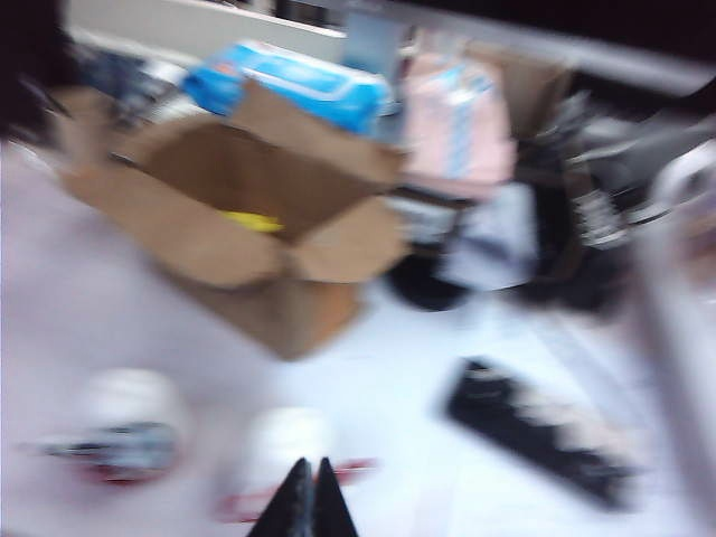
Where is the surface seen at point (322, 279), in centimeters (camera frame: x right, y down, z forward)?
(-2.9, 0.9, 35.7)

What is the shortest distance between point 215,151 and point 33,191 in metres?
0.262

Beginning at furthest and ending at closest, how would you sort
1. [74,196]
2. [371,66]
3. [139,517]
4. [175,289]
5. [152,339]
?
[371,66] > [175,289] > [152,339] > [74,196] > [139,517]

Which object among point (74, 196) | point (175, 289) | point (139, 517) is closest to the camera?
point (139, 517)

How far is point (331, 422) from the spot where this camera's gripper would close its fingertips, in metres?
0.341

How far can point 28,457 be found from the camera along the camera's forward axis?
0.360 meters

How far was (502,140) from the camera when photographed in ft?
1.656

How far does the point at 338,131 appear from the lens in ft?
1.610

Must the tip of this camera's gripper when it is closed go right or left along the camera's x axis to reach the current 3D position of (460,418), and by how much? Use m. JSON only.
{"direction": "right", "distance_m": 0.091}

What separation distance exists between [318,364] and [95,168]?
0.832 ft

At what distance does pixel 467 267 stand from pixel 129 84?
1.666 feet

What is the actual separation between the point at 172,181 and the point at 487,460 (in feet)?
1.237

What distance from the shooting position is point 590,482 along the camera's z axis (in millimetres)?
407

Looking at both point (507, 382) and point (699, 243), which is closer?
point (507, 382)

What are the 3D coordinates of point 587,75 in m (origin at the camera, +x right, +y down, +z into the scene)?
(0.276, -0.236, 0.632)

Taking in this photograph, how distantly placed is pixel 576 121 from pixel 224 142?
41.1 cm

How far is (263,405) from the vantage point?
0.425m

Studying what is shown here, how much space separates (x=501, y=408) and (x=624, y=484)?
0.362ft

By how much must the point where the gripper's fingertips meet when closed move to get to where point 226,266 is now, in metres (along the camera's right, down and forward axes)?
(-0.089, -0.037, 0.266)

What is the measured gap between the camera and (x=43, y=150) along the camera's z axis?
0.665 m

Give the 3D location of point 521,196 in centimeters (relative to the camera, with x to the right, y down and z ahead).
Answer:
(17.3, -7.7, 55.9)

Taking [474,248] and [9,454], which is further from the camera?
[474,248]

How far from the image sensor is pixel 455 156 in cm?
48.2

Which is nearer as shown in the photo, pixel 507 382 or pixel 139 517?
pixel 139 517

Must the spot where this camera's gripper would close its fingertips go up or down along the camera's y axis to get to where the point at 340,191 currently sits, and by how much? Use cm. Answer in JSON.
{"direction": "up", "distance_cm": 10.4}

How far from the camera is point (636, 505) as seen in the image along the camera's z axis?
0.414 metres

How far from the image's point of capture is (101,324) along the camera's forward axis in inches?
18.25
